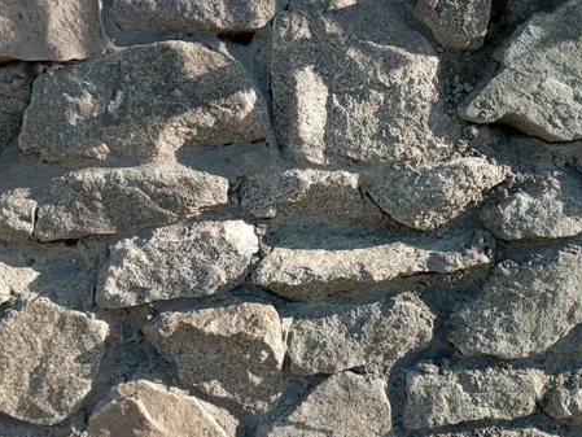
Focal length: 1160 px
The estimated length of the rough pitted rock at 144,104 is 0.34 m.
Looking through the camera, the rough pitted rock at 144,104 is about 1.67 m away.
